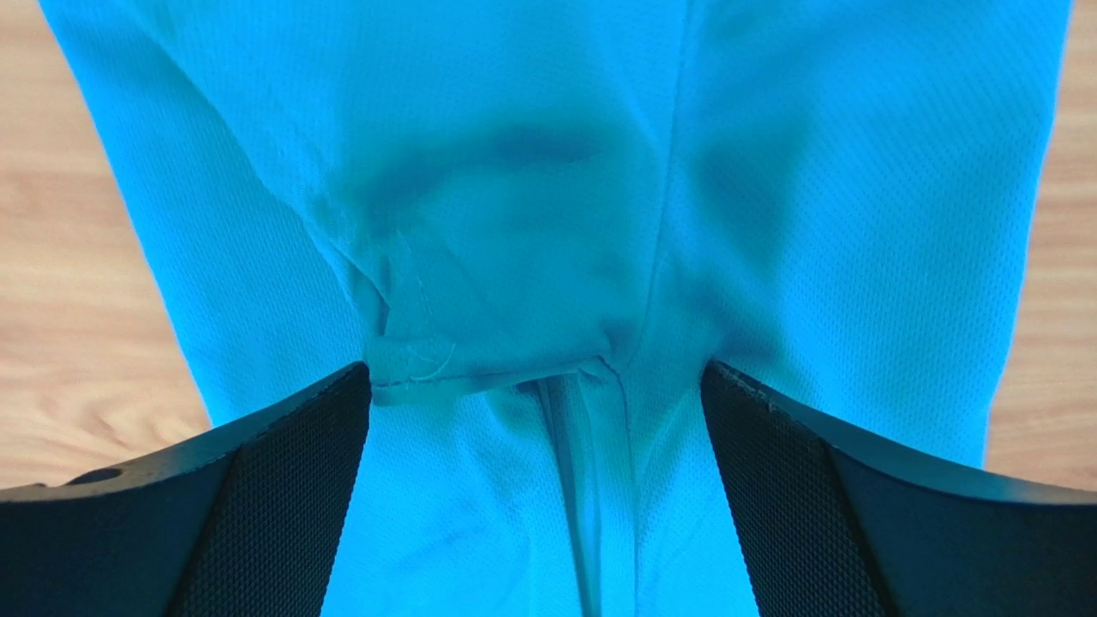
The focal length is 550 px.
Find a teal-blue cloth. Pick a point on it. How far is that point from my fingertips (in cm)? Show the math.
Where the fingertips would meet: pixel (539, 370), depth ≈ 14.9 cm
Teal-blue cloth: pixel (527, 200), depth ≈ 13.6 cm
Forward = object depth − fingertip depth = 13.6 − 14.9 = -1.3 cm
Right of the fingertips ≈ -0.3 cm
Down from the fingertips ≈ -4.3 cm
Total distance = √(forward² + right² + down²) = √((-1.3)² + (-0.3)² + (-4.3)²) = 4.5 cm
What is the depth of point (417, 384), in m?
0.151
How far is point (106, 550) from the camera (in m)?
0.060
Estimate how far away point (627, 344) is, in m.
0.145
